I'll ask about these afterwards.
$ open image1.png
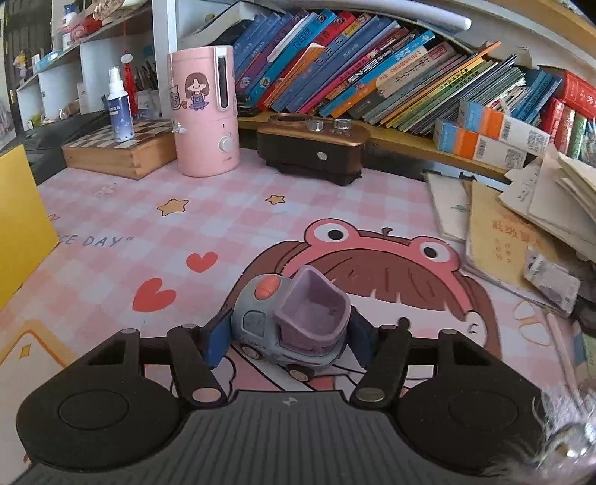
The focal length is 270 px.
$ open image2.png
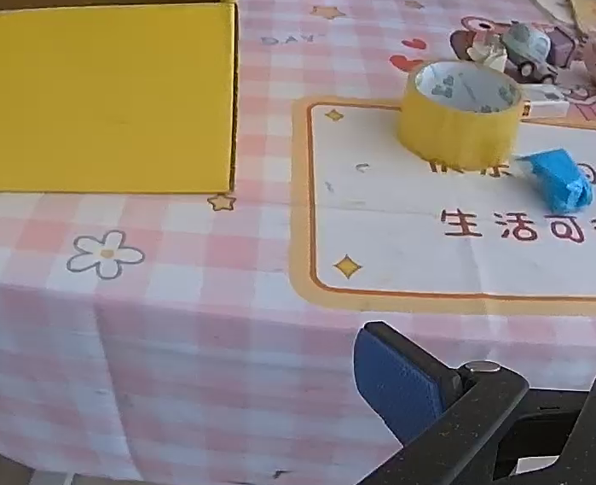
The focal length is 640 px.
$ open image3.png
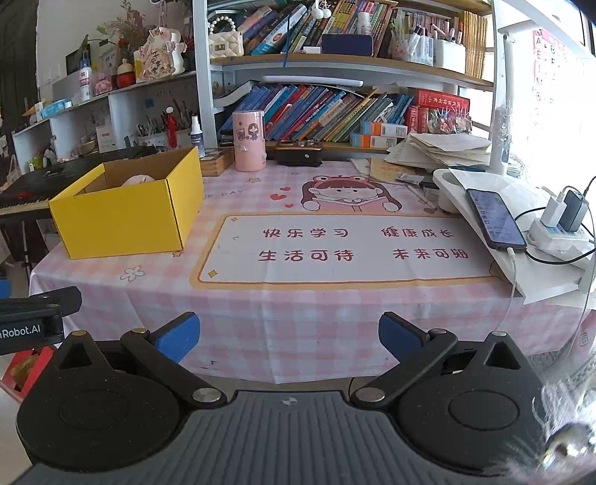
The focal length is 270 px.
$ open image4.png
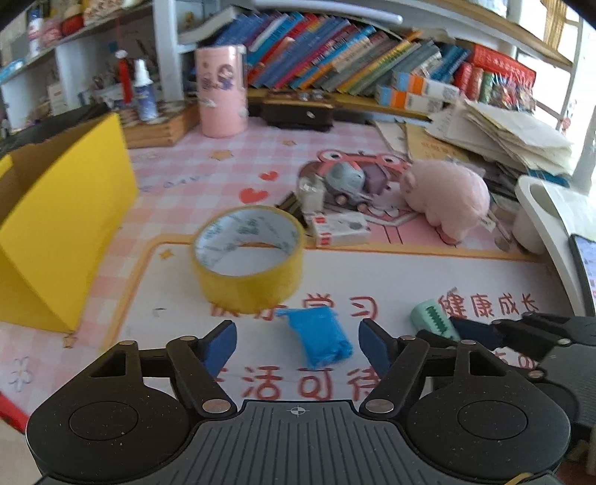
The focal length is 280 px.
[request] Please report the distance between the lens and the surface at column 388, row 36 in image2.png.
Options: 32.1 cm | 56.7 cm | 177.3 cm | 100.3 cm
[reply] 56.7 cm
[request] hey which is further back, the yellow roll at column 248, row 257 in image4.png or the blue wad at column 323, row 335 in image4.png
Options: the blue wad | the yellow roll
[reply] the yellow roll
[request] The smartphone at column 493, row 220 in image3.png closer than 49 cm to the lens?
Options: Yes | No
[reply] Yes
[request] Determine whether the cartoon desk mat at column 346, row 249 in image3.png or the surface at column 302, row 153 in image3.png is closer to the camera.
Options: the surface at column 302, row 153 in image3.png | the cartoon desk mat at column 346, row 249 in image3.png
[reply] the cartoon desk mat at column 346, row 249 in image3.png
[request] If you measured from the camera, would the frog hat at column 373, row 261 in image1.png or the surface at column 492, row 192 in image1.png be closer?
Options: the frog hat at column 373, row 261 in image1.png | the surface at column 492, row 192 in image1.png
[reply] the frog hat at column 373, row 261 in image1.png
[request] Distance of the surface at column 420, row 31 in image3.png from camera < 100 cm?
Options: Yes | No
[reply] Yes
